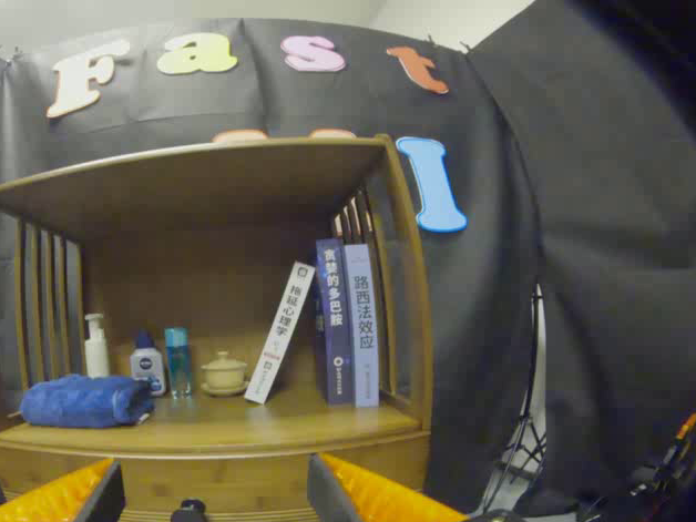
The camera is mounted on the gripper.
Q1. Could you work out the distance between the spot at pixel (98, 78) and the spot at pixel (129, 505)? In centimeters, please. No need to be exact. Just the number.
A1. 126

Q2. Please determine how far apart the spot at pixel (392, 479) and the spot at pixel (80, 329) are. In centimeters, please. No need to be exact. Just the number.
A2. 62

Q3. How much distance lies between the spot at pixel (372, 126) and the spot at pixel (151, 183), point to point? In centimeters, please. No need to be exact. Just the number.
A3. 71

Q4. closest to cam between the spot at pixel (98, 78) and the spot at pixel (129, 505)?
A4. spot at pixel (129, 505)

Q5. Depth order question: does the spot at pixel (128, 170) come after the spot at pixel (372, 126) going away from the camera? Write 1 for yes and 0 for no.
A5. 0

Q6. Which one's nearer, the spot at pixel (392, 479) or the spot at pixel (151, 183)?
A6. spot at pixel (392, 479)

Q7. What's the camera depth reading for the spot at pixel (80, 329)? In centimeters, please. No need to be exact. Just the number.
A7. 53

